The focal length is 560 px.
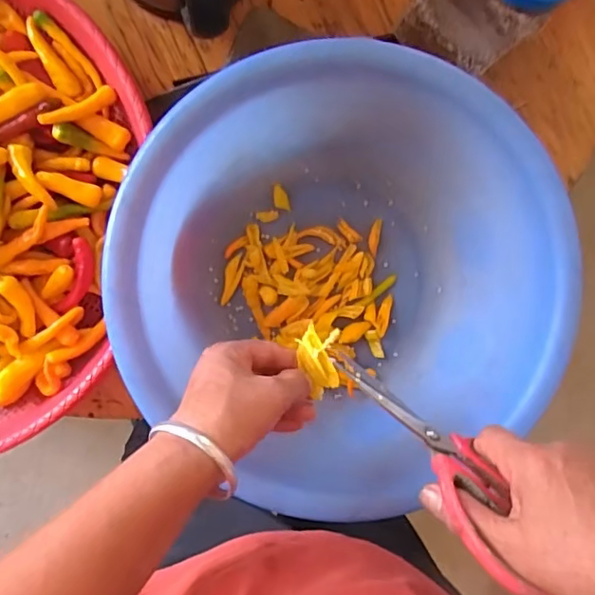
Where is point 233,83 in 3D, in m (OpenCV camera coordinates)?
(-0.049, -0.165, 0.430)

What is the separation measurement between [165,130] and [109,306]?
0.457 feet

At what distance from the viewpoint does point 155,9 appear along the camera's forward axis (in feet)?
1.754

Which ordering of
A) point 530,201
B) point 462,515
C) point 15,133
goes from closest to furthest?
point 462,515, point 530,201, point 15,133

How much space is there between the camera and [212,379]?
0.360 m

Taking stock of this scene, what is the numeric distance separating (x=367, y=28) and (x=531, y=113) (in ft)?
0.645

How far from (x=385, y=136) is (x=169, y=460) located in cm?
34.9

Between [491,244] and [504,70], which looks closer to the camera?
[491,244]

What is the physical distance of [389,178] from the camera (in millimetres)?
551

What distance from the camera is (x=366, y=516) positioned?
437 mm

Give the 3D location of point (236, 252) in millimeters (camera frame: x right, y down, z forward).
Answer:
(-60, -44, 554)

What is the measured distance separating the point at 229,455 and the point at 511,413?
243 mm

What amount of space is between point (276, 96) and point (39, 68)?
0.235 metres

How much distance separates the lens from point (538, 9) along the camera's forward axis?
0.444m

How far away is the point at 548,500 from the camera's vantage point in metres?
0.305

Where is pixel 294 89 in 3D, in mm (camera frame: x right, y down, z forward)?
(-2, -173, 463)

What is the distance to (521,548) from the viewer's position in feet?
0.996

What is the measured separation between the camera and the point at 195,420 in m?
0.333

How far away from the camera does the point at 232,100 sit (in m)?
0.443

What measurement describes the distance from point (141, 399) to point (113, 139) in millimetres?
252

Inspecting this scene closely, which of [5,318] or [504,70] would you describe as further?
[504,70]

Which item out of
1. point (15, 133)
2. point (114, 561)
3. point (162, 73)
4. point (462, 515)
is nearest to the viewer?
point (114, 561)

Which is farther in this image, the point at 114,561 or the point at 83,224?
the point at 83,224
